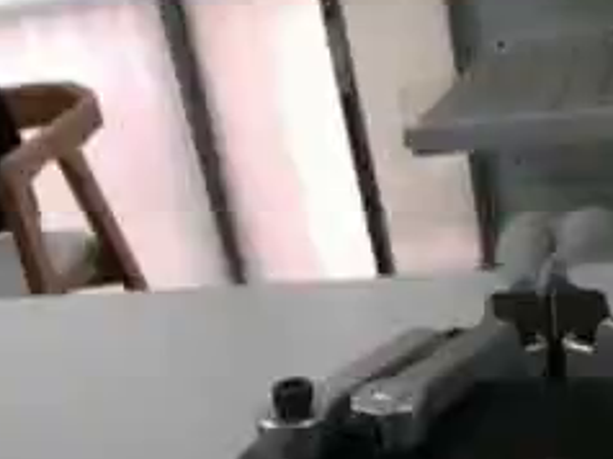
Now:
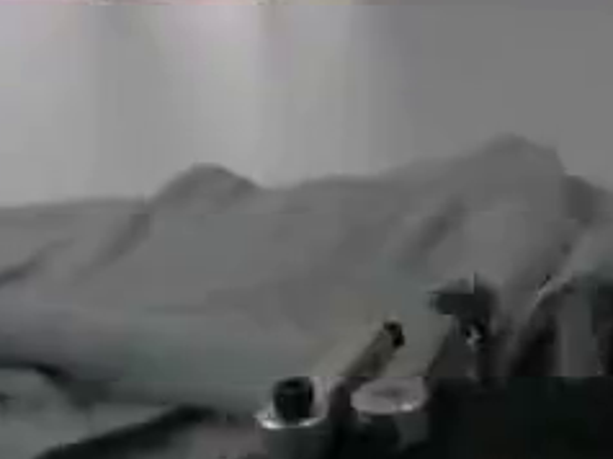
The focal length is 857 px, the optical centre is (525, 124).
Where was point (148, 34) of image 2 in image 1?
[211, 388]
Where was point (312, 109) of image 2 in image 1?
out of view
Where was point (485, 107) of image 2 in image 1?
out of view
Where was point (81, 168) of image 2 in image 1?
out of view
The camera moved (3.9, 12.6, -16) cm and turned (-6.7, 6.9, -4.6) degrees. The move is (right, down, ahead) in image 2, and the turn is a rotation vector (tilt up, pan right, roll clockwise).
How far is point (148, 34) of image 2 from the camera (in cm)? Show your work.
Match in image 1: (211, 388)
Lens distortion: small
Without the rotation = (211, 388) rotated by (6.7, -6.9, 4.6) degrees = (82, 262)
Shift in y = 262 - 34 = 228 px
Pixels from centre = 262 - 124 = 138 px
Depth = (focal length * move down - pixels from centre * move ahead) / shift = (857 * 12.6 - 138 * (-16)) / 228 = (10798.2 - (-2208)) / 228 = 13006.2 / 228 = 57.0 cm
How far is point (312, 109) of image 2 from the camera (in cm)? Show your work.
Match in image 1: out of view, so can't triangulate
Depth ≈ 43.5 cm
